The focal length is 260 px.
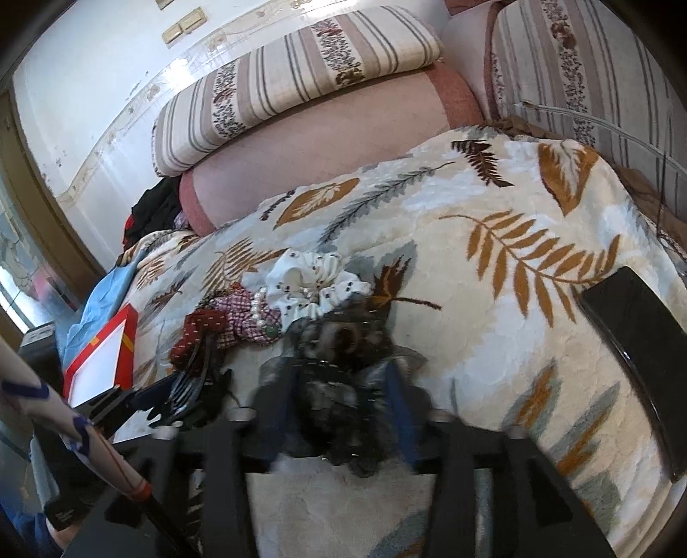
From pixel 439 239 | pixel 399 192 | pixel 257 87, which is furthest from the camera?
pixel 257 87

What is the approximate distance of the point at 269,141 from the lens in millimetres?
500

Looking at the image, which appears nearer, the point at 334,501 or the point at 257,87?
the point at 334,501

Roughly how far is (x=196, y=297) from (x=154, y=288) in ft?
0.756

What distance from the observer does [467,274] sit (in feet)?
0.626

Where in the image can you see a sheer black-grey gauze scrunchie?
(339,364)

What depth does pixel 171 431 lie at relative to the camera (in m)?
0.066

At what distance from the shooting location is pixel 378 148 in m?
0.491

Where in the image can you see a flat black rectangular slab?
(635,343)

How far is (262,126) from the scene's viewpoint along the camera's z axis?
48.4 cm

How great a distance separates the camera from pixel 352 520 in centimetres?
10.2

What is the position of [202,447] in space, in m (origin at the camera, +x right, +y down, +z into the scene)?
(-0.042, 0.047, 0.064)

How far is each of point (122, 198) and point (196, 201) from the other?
664mm

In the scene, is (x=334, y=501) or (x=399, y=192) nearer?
(x=334, y=501)

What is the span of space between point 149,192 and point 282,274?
905mm

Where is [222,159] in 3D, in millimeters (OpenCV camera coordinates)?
(-280, -329, 530)

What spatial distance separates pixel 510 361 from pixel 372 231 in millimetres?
204

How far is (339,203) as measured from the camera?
37.7 centimetres

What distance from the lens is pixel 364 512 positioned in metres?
0.104
